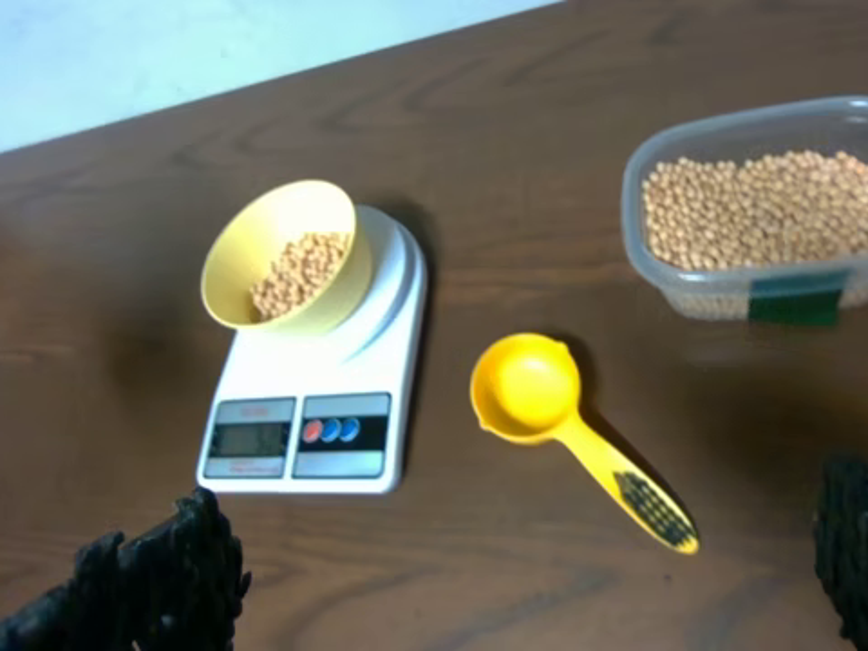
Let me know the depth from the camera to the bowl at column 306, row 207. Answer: Around 424 millimetres
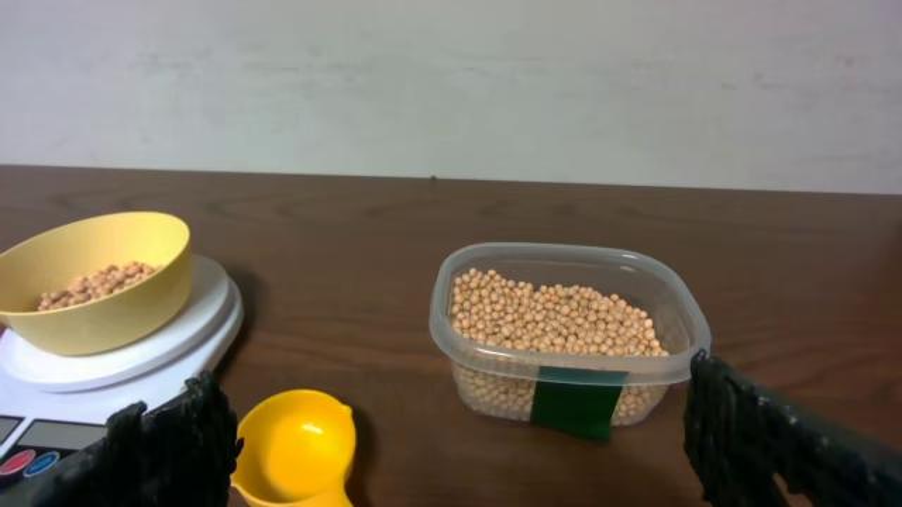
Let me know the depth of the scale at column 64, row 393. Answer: Around 277 millimetres
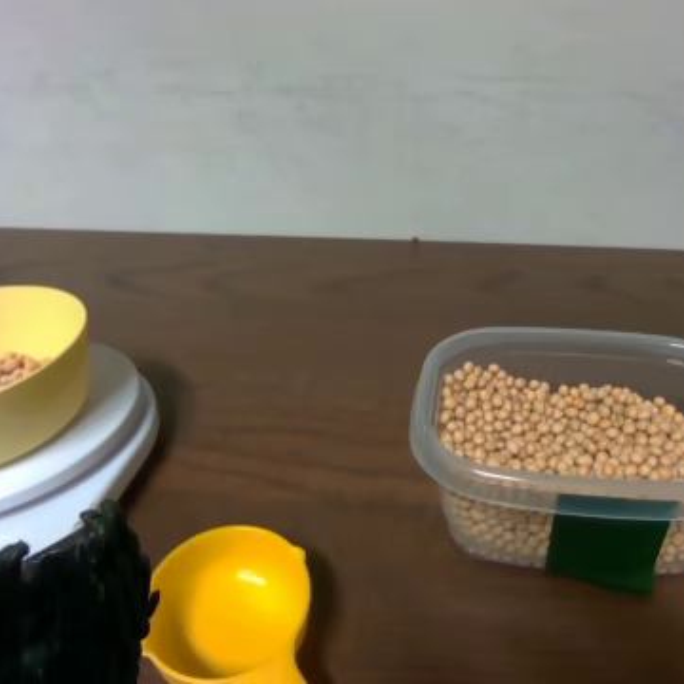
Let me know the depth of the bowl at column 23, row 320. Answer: Around 342 millimetres
